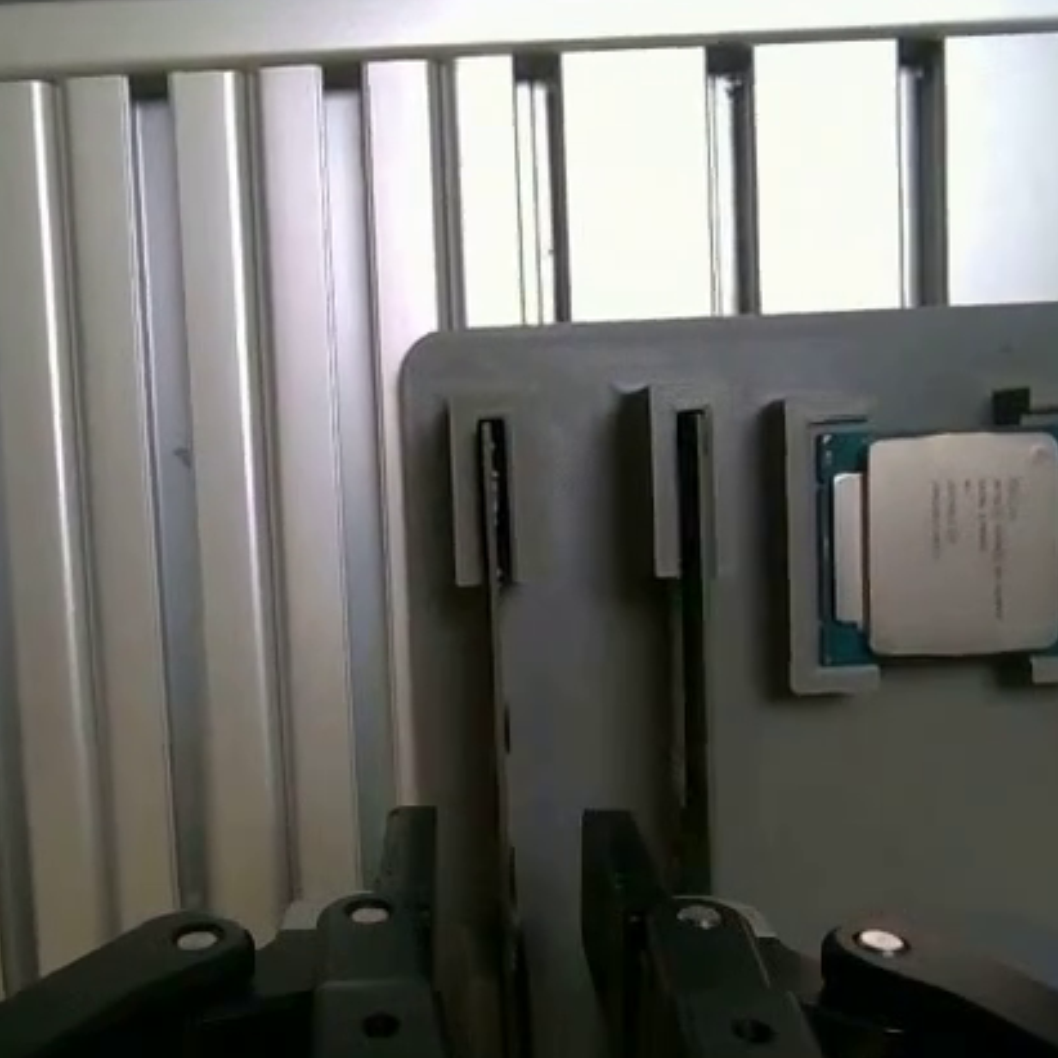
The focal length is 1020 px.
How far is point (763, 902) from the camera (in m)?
0.211
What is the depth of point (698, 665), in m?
0.185
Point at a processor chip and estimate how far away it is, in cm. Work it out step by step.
Position in the image: (964, 510)
Opposite edges: (962, 432), (967, 653)
Size in pixels = sqrt((967 - 962)^2 + (653 - 432)^2) = 221 px
Physical size ≈ 4.3 cm
Distance = focal length * physical size / size in pixels = 1020 * 4.3 / 221 = 19.8 cm
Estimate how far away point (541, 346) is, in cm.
20.6
